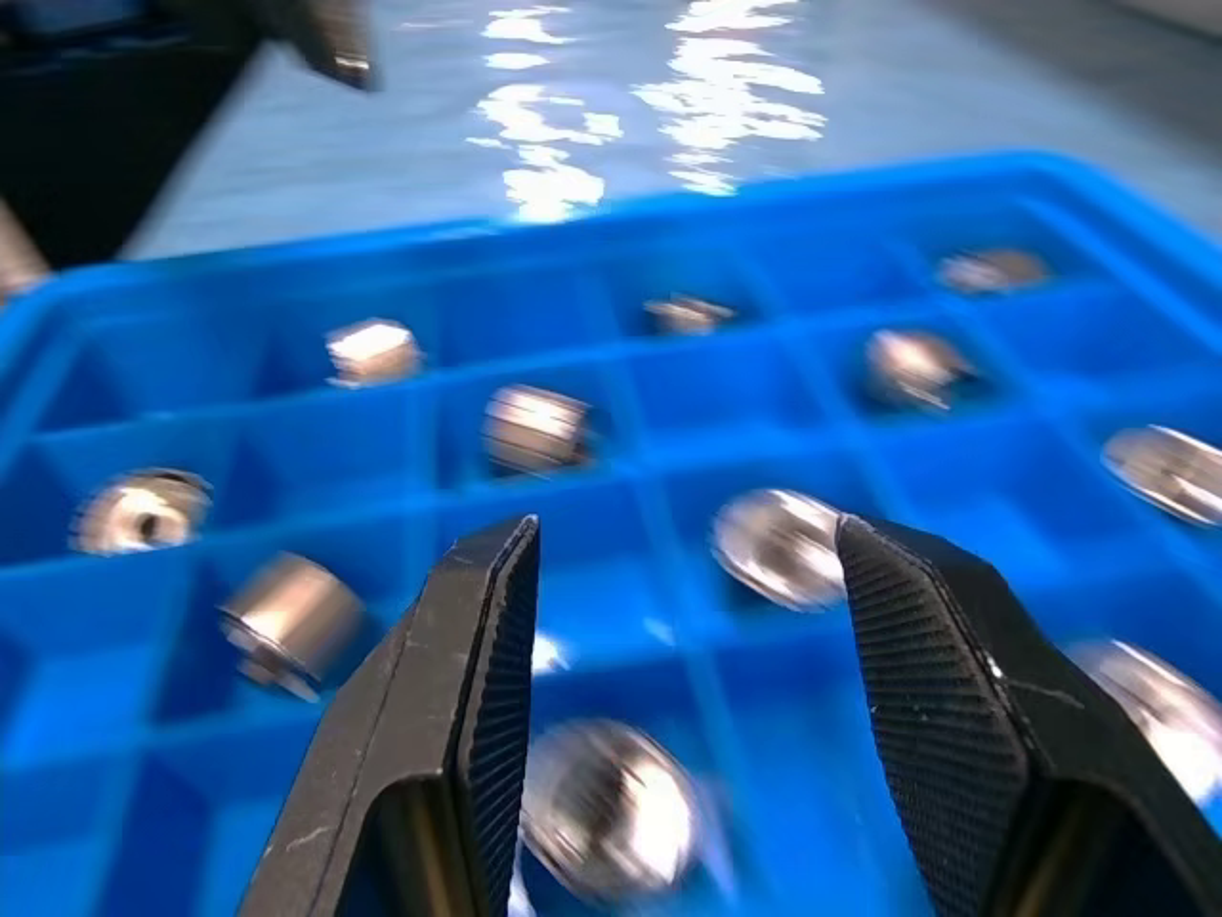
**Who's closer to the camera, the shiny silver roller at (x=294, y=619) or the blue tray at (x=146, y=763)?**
the blue tray

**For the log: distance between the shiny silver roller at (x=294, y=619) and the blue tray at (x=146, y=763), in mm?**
~37mm

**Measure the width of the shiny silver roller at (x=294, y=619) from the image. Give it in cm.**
~2.6cm

